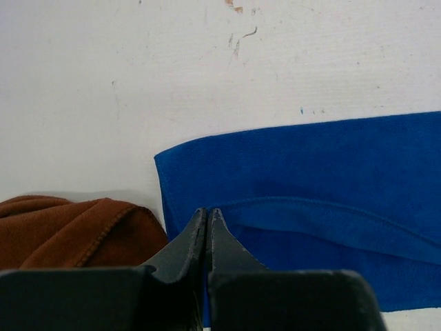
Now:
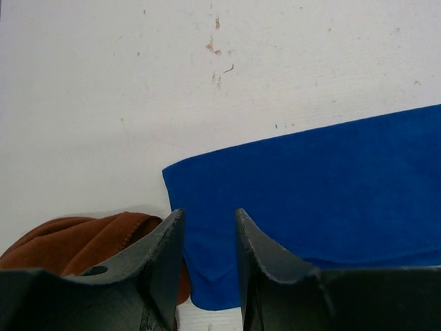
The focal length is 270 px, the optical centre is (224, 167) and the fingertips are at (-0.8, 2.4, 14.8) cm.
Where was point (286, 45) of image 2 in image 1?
[327, 9]
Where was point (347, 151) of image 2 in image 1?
[388, 152]
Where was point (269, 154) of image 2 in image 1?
[289, 145]
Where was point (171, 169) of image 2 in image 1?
[167, 154]
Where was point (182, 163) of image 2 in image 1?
[180, 146]
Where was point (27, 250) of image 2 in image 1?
out of view
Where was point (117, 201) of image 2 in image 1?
[99, 182]
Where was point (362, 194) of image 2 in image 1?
[398, 206]
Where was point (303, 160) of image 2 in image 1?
[331, 157]
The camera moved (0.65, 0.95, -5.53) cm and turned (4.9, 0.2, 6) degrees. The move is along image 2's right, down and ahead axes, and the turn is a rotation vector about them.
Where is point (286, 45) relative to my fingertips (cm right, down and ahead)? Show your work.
Same point in image 1: (327, 9)
Lens distortion: small
With the camera's turn undone = (327, 9) rotated by (-4.9, -0.2, -6) degrees = (306, 30)
Shift in x = 306 − 286 = 20 px
Pixels from centre = 306 − 224 = 82 px
Depth = (focal length × move right − pixels from centre × move ahead) ÷ shift = (270 × 0.65 − 82 × (-5.53)) ÷ 20 = (175.5 − (-453.46)) ÷ 20 = 628.96 ÷ 20 = 31.4 cm
Right of the camera = (x − centre x) × depth ÷ focal length = (286 − 224) × 31.4 ÷ 270 = 7.2 cm
Down from the camera = (y − centre y) × depth ÷ focal length = (45 − 167) × 31.4 ÷ 270 = -14.2 cm
From the fingertips = (right, down, depth) − fingertips = (7.2, -14.2, 31.4) − (-0.8, 2.4, 14.8) = (8.0, -16.6, 16.6) cm
Between the fingers? no
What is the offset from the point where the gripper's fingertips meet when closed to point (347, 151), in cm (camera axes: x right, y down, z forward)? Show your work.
Same point in image 1: (388, 152)
Lens distortion: small
With the camera's turn undone = (388, 152) rotated by (-4.9, -0.2, -6) degrees = (385, 158)
Shift in x = 385 − 347 = 38 px
Pixels from centre = 385 − 224 = 161 px
Depth = (focal length × move right − pixels from centre × move ahead) ÷ shift = (270 × 0.65 − 161 × (-5.53)) ÷ 38 = (175.5 − (-890.33)) ÷ 38 = 1065.83 ÷ 38 = 28.0 cm
Right of the camera = (x − centre x) × depth ÷ focal length = (347 − 224) × 28.0 ÷ 270 = 12.8 cm
Down from the camera = (y − centre y) × depth ÷ focal length = (151 − 167) × 28.0 ÷ 270 = -1.7 cm
From the fingertips = (right, down, depth) − fingertips = (12.8, -1.7, 28.0) − (-0.8, 2.4, 14.8) = (13.6, -4.1, 13.2) cm
Between the fingers? no
